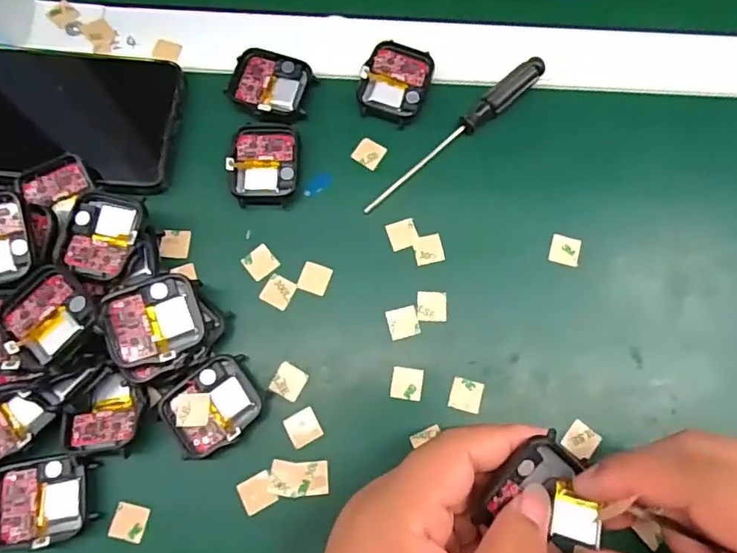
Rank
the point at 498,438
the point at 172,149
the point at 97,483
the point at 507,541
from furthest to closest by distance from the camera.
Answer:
the point at 172,149
the point at 97,483
the point at 498,438
the point at 507,541

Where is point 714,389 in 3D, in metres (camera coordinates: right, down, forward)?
(0.175, 0.057, 0.273)

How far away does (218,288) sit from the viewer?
293 mm

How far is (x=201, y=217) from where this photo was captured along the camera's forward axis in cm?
30.1

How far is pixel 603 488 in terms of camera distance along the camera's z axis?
20.4 centimetres

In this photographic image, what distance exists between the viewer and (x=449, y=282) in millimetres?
290

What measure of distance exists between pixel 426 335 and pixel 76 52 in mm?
254

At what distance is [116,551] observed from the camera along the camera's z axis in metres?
0.264

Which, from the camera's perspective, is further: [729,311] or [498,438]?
[729,311]

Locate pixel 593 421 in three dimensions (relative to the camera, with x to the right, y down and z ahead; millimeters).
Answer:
(112, 72, 272)

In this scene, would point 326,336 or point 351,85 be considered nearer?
point 326,336

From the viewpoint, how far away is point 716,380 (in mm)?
275

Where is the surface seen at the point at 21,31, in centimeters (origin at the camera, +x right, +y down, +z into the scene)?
(-20.1, -14.2, 31.9)

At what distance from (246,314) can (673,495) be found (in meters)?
0.204

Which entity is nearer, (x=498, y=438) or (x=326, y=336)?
(x=498, y=438)

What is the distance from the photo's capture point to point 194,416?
26.8cm

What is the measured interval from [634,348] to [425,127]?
0.164 meters

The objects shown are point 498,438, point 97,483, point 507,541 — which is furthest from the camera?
point 97,483

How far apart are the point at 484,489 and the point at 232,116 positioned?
0.231 meters

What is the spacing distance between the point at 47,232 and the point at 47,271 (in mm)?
25

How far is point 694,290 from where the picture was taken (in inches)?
11.39

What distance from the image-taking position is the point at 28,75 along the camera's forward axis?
374 millimetres

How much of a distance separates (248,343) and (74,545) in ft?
0.389
